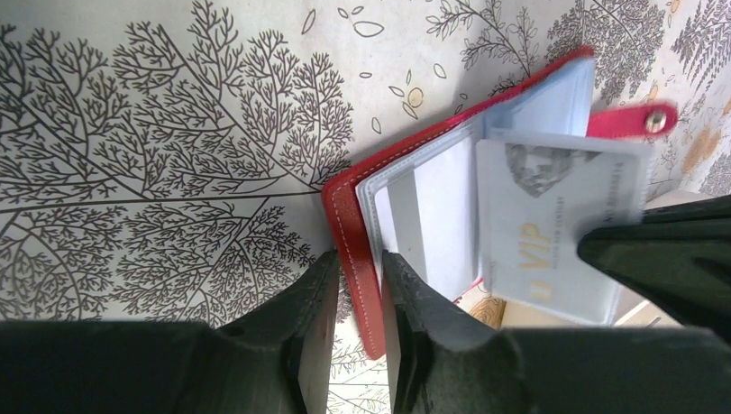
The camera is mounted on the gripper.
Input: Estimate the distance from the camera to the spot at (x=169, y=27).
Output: 9.3 cm
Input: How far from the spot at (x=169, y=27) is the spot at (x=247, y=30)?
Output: 1.9 cm
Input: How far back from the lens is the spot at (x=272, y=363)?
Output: 4.6 cm
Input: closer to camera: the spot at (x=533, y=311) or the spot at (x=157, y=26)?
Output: the spot at (x=157, y=26)
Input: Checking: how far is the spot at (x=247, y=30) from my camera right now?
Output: 10.3 cm
